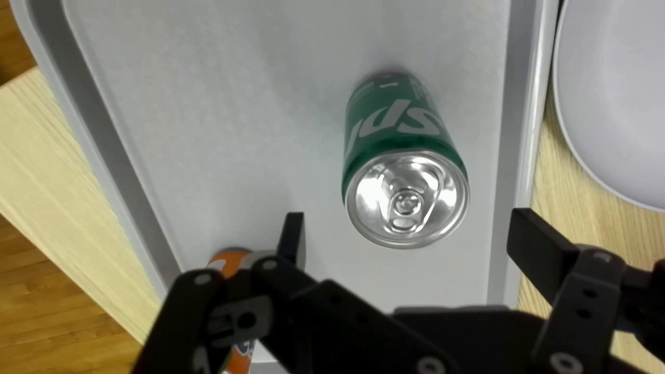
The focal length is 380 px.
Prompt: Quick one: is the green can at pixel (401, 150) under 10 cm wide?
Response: yes

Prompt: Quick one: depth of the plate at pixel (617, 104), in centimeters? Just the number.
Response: 24.1

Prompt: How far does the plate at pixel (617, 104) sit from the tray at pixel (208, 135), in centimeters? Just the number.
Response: 27.1

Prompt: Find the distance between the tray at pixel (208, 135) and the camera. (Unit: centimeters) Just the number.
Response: 26.7

